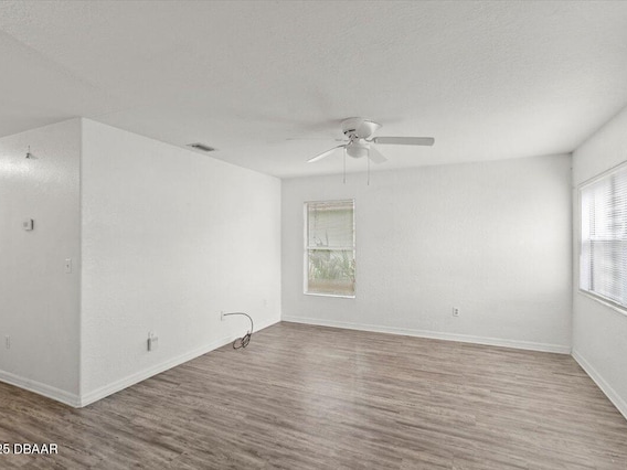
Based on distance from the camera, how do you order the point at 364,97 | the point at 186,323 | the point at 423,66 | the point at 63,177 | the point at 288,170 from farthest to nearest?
the point at 288,170 > the point at 186,323 > the point at 63,177 > the point at 364,97 > the point at 423,66

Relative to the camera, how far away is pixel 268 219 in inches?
219

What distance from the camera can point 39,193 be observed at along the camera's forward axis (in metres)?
3.13

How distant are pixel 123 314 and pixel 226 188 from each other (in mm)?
2073

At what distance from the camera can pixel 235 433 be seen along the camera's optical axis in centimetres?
244

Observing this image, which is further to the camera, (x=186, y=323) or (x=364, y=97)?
(x=186, y=323)

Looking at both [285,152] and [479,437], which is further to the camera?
[285,152]

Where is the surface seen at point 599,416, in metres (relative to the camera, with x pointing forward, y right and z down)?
(2.60, 2.27, 1.44)

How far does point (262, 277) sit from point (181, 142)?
2461 millimetres

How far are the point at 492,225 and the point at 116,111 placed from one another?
14.6 feet

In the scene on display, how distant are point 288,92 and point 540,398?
332 cm

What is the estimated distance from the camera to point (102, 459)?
2190 mm

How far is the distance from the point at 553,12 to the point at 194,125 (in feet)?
8.83

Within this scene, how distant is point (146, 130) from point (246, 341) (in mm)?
2905

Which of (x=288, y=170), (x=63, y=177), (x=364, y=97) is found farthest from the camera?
(x=288, y=170)

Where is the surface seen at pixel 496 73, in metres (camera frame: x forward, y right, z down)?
(2.08, 1.15, -1.02)

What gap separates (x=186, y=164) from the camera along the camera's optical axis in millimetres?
3955

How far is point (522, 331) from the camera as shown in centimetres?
429

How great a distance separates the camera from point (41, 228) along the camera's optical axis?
122 inches

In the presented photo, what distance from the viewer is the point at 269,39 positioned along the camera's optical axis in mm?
1748

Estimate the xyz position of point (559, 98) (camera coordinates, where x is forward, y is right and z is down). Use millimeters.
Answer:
(2453, 1832, -1016)

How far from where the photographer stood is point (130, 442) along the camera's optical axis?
2.35 meters

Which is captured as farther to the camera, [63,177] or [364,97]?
[63,177]
